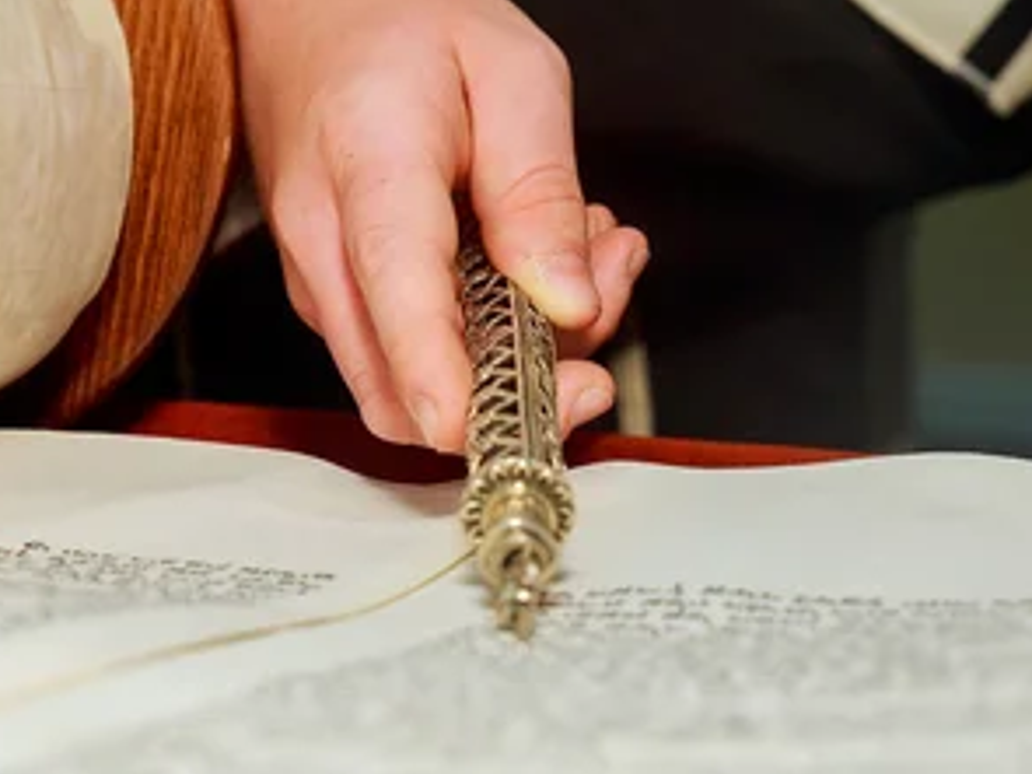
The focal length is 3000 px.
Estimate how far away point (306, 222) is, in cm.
93.1
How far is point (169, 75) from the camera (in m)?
0.948
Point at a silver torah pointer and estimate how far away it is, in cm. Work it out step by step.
Pixel: (512, 443)
Edges: (470, 222), (526, 635)
Apparent span = sqrt((526 - 470)**2 + (635 - 222)**2) = 417 px
Real span ~ 11.0 cm
Distance = focal length * real span / apparent span = 3000 * 11.0 / 417 = 79.1 cm
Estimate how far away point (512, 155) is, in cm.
88.2
